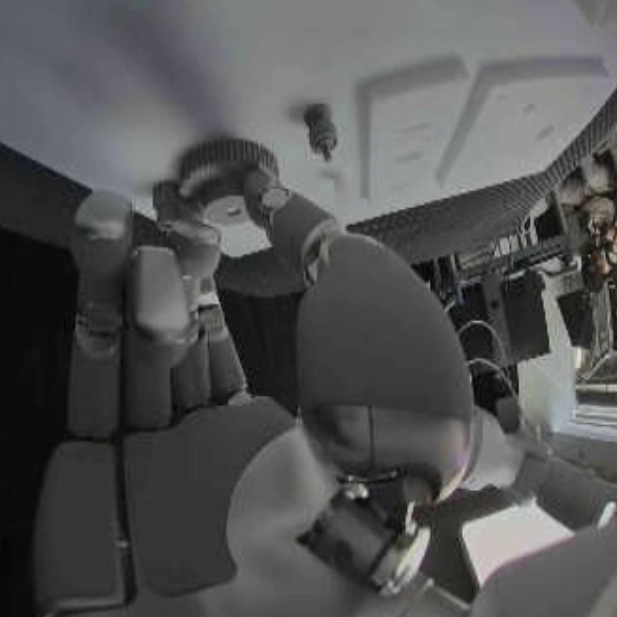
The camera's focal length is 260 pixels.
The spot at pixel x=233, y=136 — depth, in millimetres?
The depth is 109 mm.

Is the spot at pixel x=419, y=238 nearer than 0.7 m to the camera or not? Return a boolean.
True

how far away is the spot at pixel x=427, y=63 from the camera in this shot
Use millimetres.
It's about 85 mm away.

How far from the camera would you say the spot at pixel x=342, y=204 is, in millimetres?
Approximately 215 mm.

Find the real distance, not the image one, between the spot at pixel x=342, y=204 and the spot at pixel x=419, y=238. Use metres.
Straight line: 0.241 m.

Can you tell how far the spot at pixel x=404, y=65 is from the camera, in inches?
That's 3.4 in.

